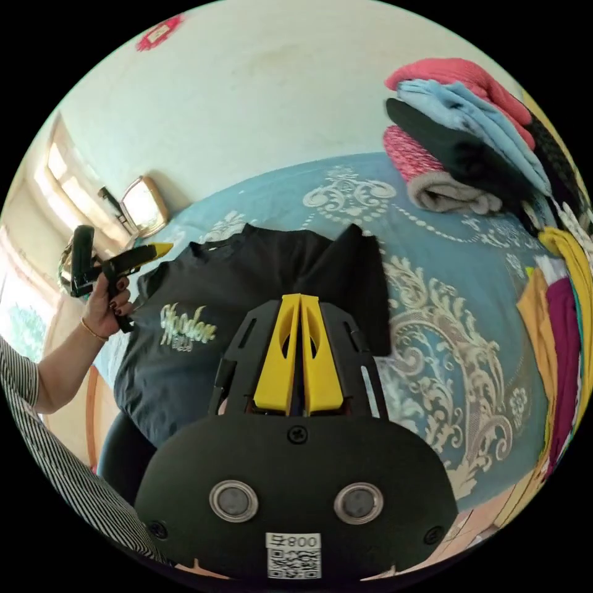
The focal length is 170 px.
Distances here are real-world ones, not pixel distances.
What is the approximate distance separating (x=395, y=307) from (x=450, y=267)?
123 mm

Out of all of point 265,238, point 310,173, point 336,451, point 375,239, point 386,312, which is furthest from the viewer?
point 310,173

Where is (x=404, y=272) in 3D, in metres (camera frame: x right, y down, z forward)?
(0.158, -0.044, 0.224)

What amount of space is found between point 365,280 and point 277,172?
0.61 m

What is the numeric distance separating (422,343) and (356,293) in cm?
11.0

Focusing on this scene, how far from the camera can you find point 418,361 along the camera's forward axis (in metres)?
0.17

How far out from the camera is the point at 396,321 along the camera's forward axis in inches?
7.76

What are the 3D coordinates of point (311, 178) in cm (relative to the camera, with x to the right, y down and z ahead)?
(4.7, -38.8, 45.7)

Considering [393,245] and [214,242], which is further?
[214,242]

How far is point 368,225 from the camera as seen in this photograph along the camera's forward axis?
29.1 centimetres

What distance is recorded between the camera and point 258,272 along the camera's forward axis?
0.30 metres

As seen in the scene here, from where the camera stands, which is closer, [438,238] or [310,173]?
[438,238]

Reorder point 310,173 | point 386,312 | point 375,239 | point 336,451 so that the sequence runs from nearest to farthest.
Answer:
1. point 336,451
2. point 386,312
3. point 375,239
4. point 310,173

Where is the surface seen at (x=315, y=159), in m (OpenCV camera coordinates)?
(0.076, -0.561, 0.541)

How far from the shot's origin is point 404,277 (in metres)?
0.22

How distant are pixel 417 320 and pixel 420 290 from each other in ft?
0.15

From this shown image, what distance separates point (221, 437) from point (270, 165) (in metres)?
0.82

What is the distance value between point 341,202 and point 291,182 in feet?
0.76

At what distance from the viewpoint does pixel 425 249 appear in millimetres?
229

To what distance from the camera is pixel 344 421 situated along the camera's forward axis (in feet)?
0.16

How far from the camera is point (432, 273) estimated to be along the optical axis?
207mm

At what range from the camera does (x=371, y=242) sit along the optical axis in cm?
26.7

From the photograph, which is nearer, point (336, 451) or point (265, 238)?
point (336, 451)
